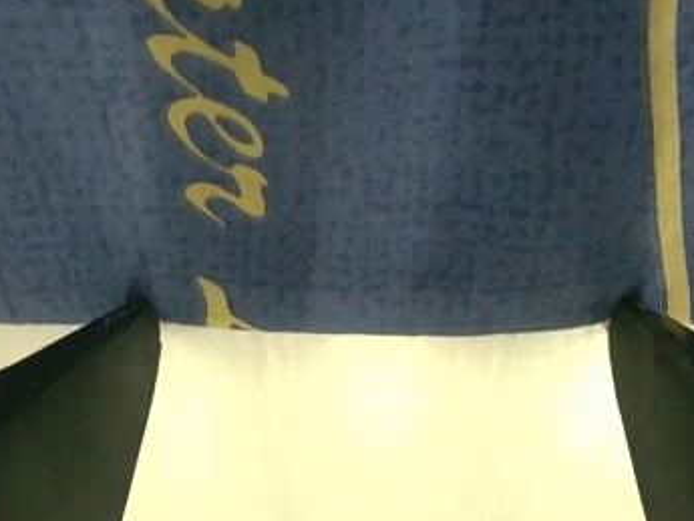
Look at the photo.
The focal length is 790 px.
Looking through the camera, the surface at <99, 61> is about 11.0 cm away.
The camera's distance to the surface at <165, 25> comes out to 10.6 cm.
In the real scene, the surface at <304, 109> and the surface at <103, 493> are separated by 6.7 cm, point to point.
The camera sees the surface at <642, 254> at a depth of 12.9 cm.
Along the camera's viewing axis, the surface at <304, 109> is 11.3 cm out.
